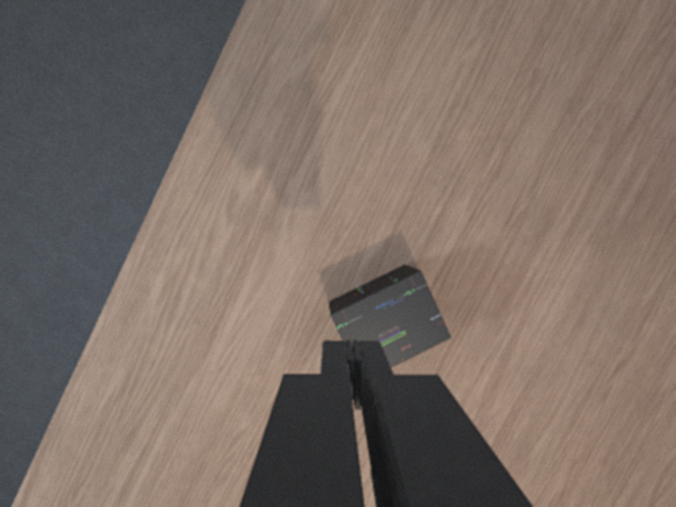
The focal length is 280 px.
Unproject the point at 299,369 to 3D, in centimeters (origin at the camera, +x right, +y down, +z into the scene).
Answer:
(-3.6, 10.6, 26.0)

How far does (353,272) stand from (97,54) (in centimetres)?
140.5

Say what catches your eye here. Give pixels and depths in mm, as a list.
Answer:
- box (391,314): 217 mm

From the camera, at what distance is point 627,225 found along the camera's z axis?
270mm

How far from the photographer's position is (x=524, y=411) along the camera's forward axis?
0.28m

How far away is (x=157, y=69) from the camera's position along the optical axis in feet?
3.46

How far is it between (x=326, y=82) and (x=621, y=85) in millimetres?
270

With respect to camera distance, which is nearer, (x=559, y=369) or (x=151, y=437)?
(x=151, y=437)

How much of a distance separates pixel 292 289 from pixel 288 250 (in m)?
0.04

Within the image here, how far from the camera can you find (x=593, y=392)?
0.28 meters

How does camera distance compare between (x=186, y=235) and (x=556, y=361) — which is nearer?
(x=186, y=235)

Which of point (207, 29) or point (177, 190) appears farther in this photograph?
point (207, 29)

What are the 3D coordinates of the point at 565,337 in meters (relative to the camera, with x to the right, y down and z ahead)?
(0.222, 0.082, 0.275)

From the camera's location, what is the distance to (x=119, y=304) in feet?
0.81

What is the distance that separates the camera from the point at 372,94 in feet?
0.81

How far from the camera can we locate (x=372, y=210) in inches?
9.98

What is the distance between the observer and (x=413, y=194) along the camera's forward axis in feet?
0.83

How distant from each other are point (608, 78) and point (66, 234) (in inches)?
60.03
